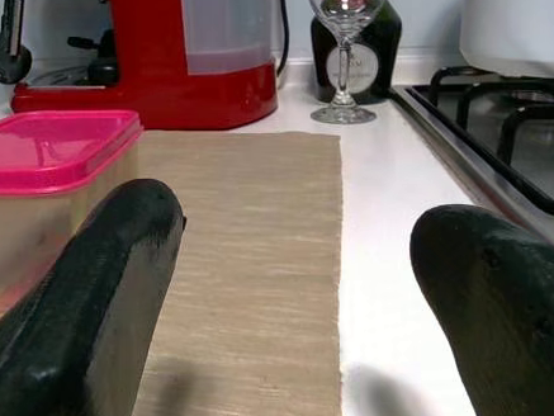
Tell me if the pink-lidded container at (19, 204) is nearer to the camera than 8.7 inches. Yes
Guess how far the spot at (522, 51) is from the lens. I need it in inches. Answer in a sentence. From the lens, the spot at (522, 51) is about 17.3 inches away.
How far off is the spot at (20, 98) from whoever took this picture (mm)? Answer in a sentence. The distance from the camera to the spot at (20, 98) is 484 millimeters.
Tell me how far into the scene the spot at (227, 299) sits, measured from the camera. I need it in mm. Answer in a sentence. Seen from the camera, the spot at (227, 299) lies at a depth of 208 millimeters.
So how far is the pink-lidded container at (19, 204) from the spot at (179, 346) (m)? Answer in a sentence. The straight-line distance between the pink-lidded container at (19, 204) and the spot at (179, 346) is 0.072 meters.
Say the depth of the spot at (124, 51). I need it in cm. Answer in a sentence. From the viewpoint of this photo, the spot at (124, 51) is 45.5 centimeters away.
